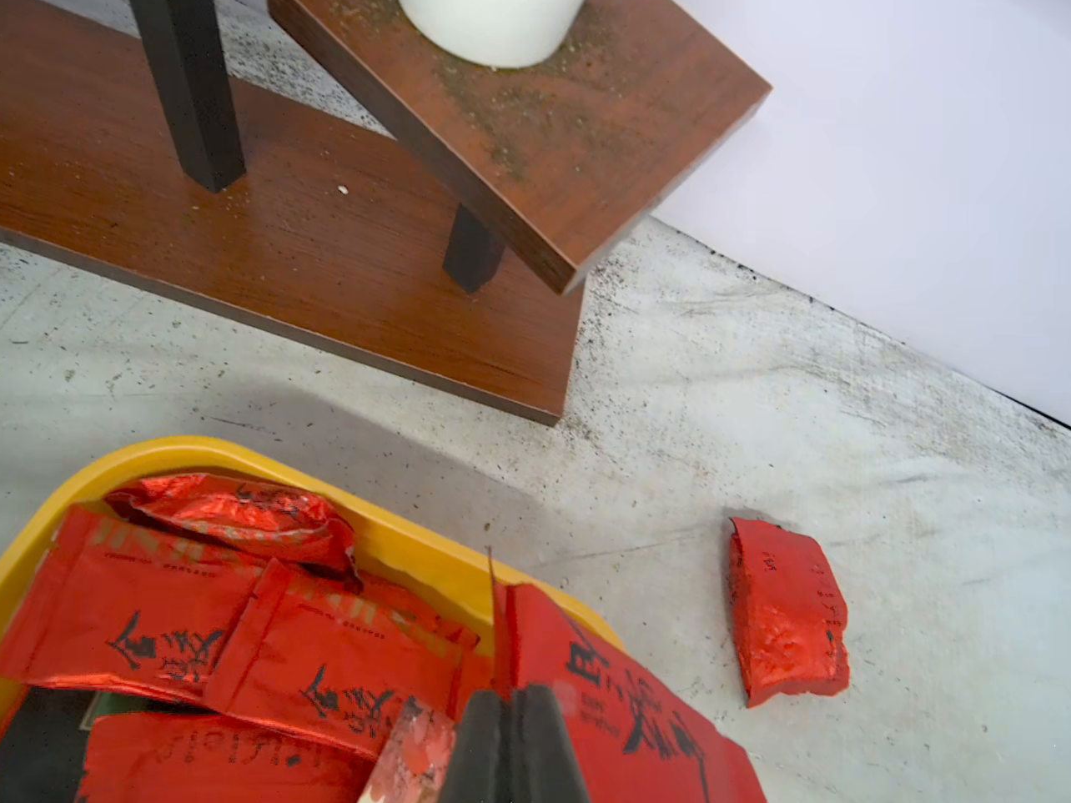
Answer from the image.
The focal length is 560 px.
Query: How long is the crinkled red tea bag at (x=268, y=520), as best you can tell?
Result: It's 91 millimetres long.
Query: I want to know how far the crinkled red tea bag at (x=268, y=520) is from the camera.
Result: About 215 millimetres from the camera.
